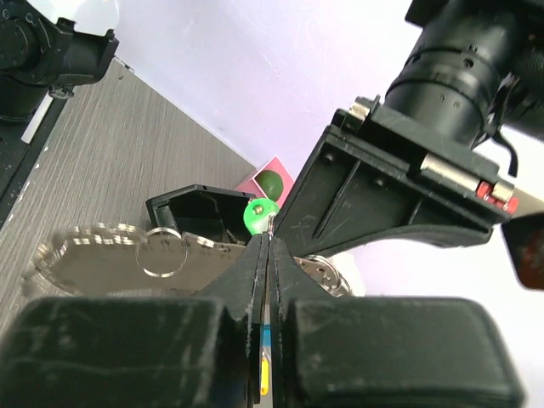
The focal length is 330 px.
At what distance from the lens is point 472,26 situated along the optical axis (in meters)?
0.183

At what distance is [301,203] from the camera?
18.1 centimetres

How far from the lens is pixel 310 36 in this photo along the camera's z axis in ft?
2.095

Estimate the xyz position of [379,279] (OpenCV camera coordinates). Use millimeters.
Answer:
(261, 185, 814)

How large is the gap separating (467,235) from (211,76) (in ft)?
2.047

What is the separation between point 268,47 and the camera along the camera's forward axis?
0.645m

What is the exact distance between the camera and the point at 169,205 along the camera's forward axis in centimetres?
43.1

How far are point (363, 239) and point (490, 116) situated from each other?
0.368ft

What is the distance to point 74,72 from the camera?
302 mm

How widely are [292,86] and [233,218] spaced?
337mm

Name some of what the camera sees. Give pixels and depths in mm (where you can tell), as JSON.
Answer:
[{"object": "green tag", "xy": [261, 213], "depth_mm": 190}, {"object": "keys", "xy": [106, 256]}]

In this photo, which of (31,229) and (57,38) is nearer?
(57,38)

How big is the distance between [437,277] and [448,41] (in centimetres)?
66.1

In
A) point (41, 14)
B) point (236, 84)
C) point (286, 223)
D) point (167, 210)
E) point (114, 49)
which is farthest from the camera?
point (236, 84)

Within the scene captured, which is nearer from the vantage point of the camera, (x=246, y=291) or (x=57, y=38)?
(x=246, y=291)

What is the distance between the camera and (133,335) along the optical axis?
0.032 meters

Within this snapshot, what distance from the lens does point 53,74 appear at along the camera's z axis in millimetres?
287

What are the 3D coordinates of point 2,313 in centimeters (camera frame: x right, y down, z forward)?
(-22.3, 9.1, 27.2)
